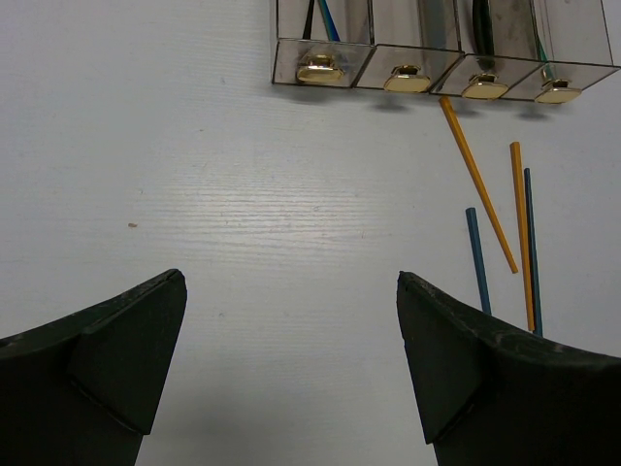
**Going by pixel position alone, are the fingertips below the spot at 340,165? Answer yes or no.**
Yes.

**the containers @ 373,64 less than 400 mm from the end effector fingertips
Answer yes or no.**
Yes.

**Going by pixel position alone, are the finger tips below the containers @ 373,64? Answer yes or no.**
Yes.

